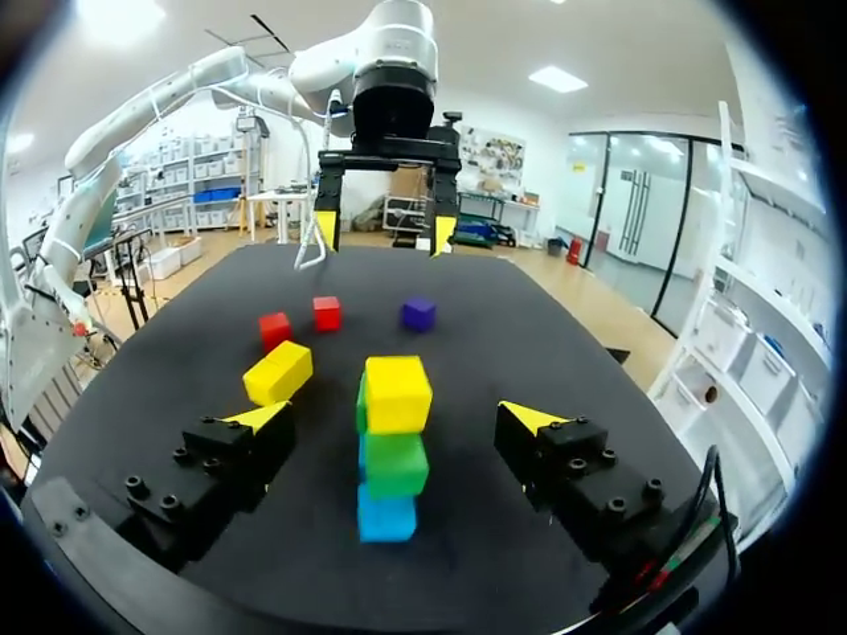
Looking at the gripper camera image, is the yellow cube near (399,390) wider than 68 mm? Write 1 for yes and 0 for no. 0
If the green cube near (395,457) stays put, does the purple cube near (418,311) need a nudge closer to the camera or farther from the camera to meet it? Closer
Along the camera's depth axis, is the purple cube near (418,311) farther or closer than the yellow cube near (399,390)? Farther
